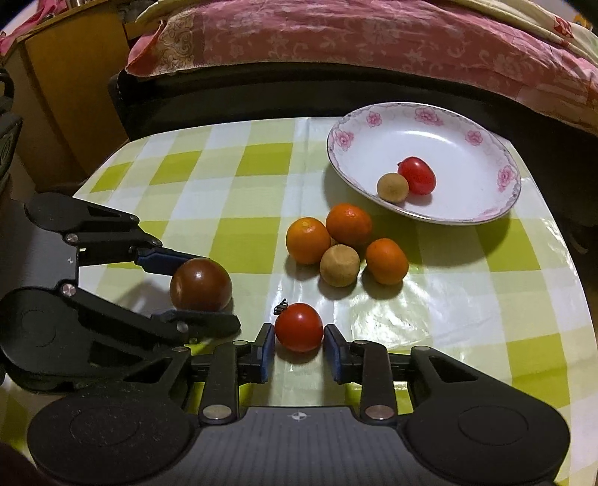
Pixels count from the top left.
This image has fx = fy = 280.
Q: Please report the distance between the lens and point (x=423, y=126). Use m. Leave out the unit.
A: 0.256
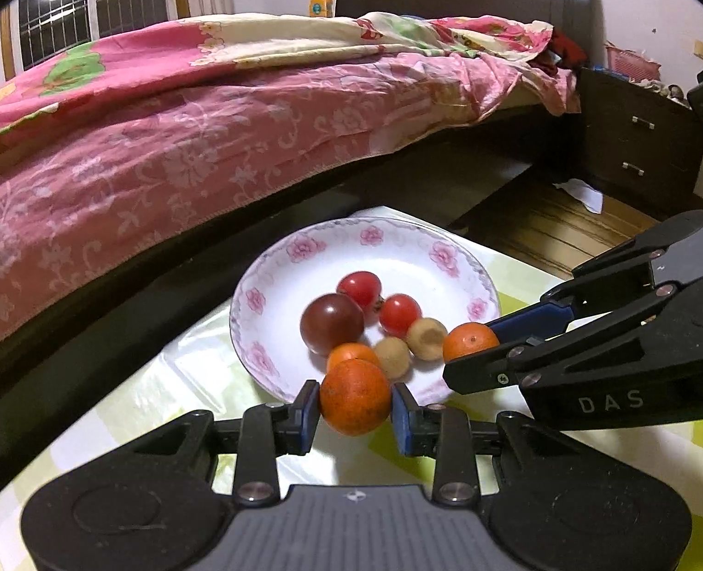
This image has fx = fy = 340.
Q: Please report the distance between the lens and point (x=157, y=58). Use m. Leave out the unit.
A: 0.233
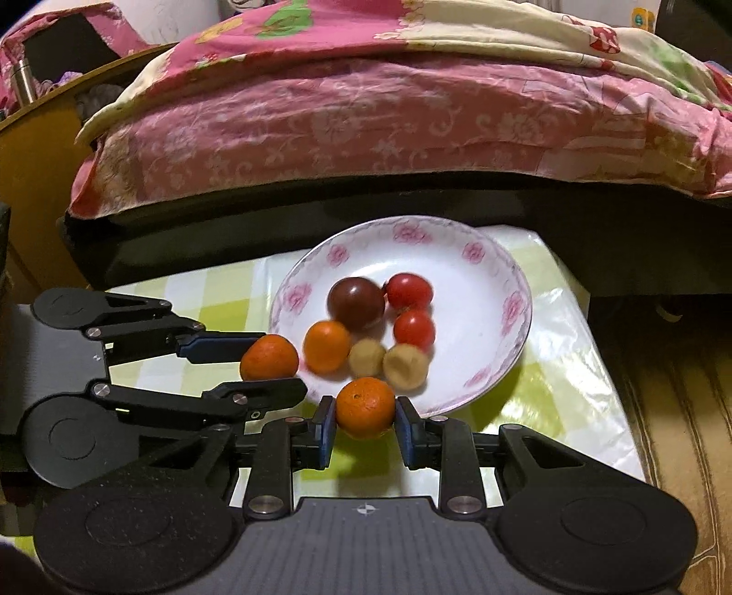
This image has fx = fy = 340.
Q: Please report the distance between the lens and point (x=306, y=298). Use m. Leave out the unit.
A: 0.261
